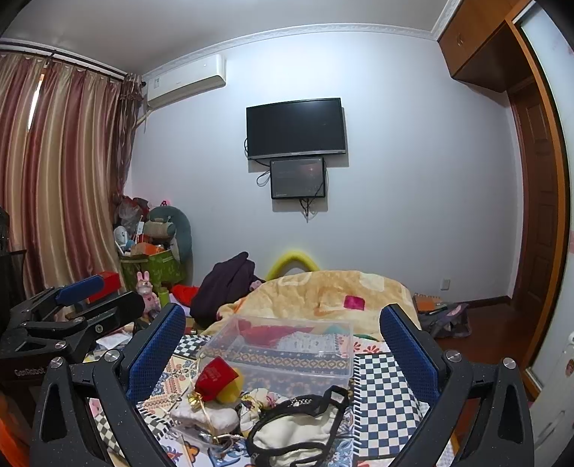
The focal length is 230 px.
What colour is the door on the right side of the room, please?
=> The door is dark brown.
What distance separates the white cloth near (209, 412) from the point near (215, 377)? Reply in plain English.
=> My estimate is 0.06 meters.
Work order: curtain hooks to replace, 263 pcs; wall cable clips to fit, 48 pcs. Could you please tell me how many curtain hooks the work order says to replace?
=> 263 pcs
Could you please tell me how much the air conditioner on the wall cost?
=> Sorry, the photo can't show that.
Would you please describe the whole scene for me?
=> This is a cluttered room with pale walls, long striped curtains on the left and a dark wooden door on the right. Two dark screens hang one above the other on the far wall, with an air conditioner up to their left. In front are a bed or similar surface with a patterned cover, a clear plastic bin and assorted fabric items, with black gripper fingers at the lower left and right.
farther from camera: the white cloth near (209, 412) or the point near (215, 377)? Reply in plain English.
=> The point near (215, 377).
